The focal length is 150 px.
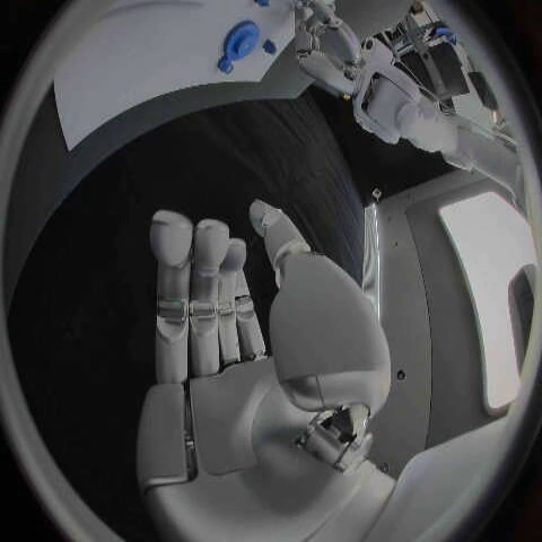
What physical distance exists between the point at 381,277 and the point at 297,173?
1.491m

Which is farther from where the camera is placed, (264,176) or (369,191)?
(369,191)

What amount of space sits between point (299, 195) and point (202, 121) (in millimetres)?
651

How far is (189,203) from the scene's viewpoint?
0.459m

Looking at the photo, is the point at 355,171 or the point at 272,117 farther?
the point at 355,171

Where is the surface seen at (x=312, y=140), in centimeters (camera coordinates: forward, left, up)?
(109.2, -38.8, 89.0)

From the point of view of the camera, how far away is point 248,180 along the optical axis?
0.647 meters

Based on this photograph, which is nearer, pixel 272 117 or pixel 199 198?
pixel 199 198

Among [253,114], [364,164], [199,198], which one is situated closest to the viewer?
[199,198]

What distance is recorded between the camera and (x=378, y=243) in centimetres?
182.2

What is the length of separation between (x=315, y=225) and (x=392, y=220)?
1712 millimetres

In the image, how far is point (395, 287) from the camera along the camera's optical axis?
1346 mm

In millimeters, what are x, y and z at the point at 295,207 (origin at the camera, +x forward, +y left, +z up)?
(875, -170, 304)

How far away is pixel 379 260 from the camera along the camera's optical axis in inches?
66.23

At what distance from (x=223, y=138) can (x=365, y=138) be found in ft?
6.566

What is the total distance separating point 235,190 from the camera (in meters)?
0.596

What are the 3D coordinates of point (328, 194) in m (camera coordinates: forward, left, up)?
(1.206, -0.533, 0.529)

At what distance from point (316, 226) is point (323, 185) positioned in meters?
0.363

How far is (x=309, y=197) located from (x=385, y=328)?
1.308m

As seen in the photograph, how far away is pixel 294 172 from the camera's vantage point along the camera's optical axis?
88.8cm

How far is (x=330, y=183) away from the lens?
126.0 centimetres

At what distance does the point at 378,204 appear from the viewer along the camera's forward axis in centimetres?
213.7

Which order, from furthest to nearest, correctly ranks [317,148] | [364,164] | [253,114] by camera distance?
1. [364,164]
2. [317,148]
3. [253,114]
